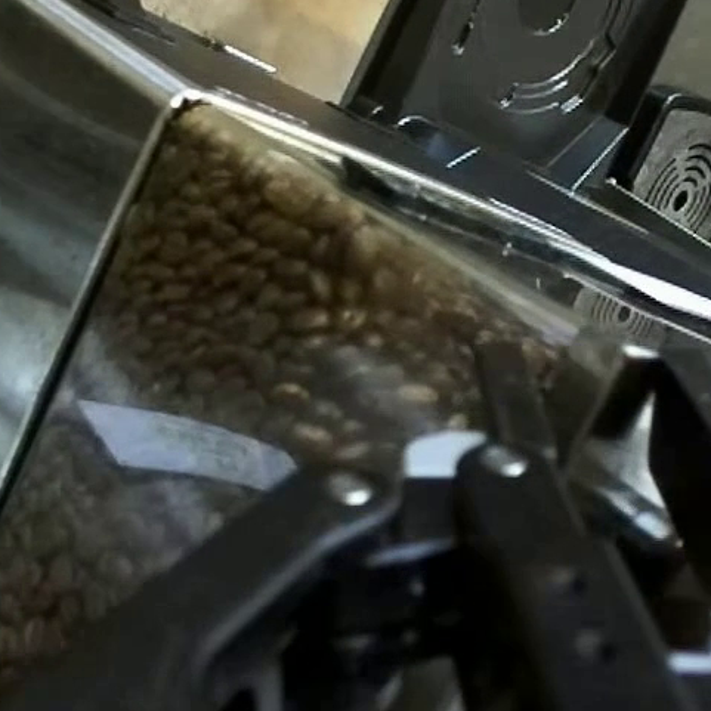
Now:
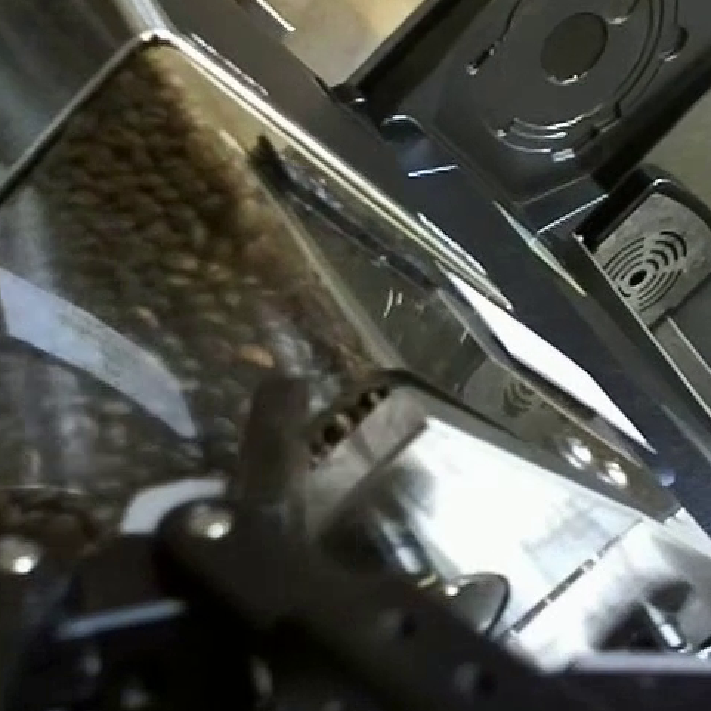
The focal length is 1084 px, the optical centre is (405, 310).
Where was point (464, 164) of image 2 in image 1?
[481, 145]
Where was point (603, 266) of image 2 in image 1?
[646, 200]
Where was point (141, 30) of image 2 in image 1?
[167, 98]
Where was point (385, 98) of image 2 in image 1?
[389, 104]
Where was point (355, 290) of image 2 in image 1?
[521, 283]
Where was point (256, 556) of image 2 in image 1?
on the gripper
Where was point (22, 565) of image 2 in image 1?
on the gripper
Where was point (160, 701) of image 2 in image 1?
on the gripper
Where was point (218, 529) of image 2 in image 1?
on the gripper
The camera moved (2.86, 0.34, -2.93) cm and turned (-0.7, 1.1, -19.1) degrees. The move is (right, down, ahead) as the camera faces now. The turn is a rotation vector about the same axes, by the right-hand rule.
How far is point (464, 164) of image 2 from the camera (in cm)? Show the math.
In image 1: (481, 145)
Lens distortion: small
With the camera's turn undone = (481, 145) rotated by (0.7, -1.1, 19.1) degrees = (513, 162)
Parallax in x = 513 - 464 = 49 px
Pixels from centre = 513 - 405 = 108 px
Depth = (focal length · move right - pixels from centre · move ahead) / parallax = (1084 · 2.86 - 108 · (-2.93)) / 49 = (3100.24 - (-316.44)) / 49 = 3416.68 / 49 = 69.7 cm
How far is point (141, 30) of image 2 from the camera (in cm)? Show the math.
In image 1: (167, 98)
Lens distortion: small
With the camera's turn undone = (167, 98) rotated by (0.7, -1.1, 19.1) degrees = (230, 13)
Parallax in x = 230 - 141 = 89 px
Pixels from centre = 230 - 405 = -175 px
Depth = (focal length · move right - pixels from centre · move ahead) / parallax = (1084 · 2.86 - (-175) · (-2.93)) / 89 = (3100.24 - 512.75) / 89 = 2587.49 / 89 = 29.1 cm
